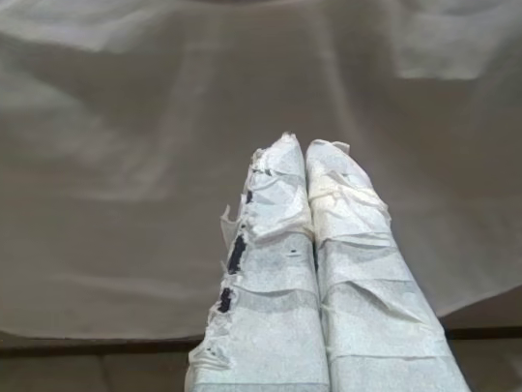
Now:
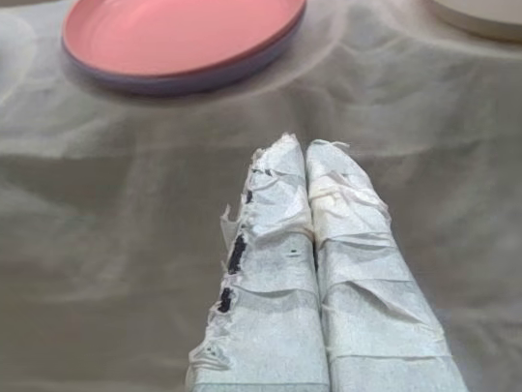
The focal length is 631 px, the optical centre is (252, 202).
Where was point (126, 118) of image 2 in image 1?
[173, 12]
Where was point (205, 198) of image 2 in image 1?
[253, 107]
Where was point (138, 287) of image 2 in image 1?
[176, 194]
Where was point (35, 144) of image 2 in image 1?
[74, 33]
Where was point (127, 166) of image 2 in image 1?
[171, 65]
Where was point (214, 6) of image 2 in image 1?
out of view
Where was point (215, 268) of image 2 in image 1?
hidden
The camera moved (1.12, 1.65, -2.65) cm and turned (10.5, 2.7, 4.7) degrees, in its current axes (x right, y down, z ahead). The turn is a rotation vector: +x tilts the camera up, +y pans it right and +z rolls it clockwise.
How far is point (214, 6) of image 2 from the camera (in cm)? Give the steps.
Same point in image 1: out of view, so can't triangulate
Depth by eye ≈ 50.1 cm
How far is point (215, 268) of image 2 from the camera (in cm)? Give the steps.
Same point in image 1: hidden, so can't triangulate
Depth by eye ≈ 44.4 cm
